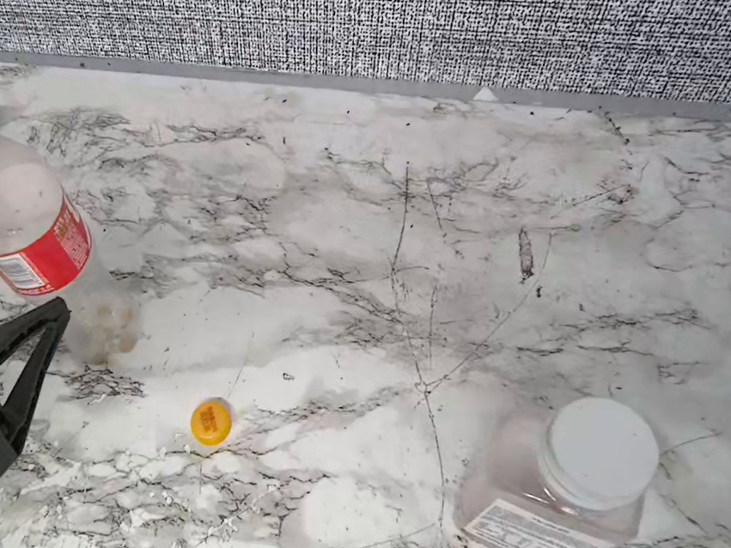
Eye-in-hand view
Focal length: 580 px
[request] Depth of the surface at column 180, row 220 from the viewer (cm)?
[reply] Close to 49.7 centimetres.
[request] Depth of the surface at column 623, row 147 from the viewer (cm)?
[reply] Close to 54.2 centimetres.
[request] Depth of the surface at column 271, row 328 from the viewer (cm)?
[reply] Close to 44.8 centimetres.
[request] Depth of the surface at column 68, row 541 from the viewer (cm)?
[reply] Close to 36.2 centimetres.
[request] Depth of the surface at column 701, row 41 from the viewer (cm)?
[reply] Close to 54.8 centimetres.
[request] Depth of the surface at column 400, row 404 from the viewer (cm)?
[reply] Close to 42.4 centimetres.
